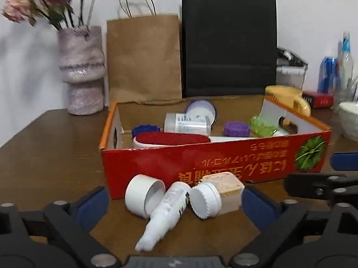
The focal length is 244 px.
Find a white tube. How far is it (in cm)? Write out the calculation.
Location: (166, 215)
Edge pixels: (152, 211), (174, 226)
Size in the image = sqrt((174 - 152)^2 + (226 - 211)^2) = 27 px
Physical size: about 2.7 cm
Distance = focal length * physical size / size in the image = 244 * 2.7 / 27 = 24.4 cm
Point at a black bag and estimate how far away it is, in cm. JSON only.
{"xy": [230, 45], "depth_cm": 59.5}
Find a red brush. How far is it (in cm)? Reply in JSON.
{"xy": [171, 139], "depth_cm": 40.0}
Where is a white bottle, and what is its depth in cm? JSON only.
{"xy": [185, 123], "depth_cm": 43.0}
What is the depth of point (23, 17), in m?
0.46
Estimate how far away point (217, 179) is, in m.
0.28
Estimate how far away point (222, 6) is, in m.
0.56
